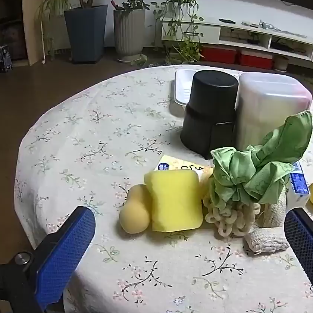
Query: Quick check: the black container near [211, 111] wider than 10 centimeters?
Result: no
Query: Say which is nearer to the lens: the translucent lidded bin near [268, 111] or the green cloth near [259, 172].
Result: The green cloth is closest.
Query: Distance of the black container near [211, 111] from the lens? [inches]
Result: Maybe 12.9 inches.
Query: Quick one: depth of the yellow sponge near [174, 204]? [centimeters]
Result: Estimated at 23.4 centimeters.
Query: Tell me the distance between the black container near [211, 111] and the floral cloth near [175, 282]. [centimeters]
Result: Around 22.9 centimeters, point to point.
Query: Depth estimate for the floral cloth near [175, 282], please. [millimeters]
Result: 201 millimeters, roughly.
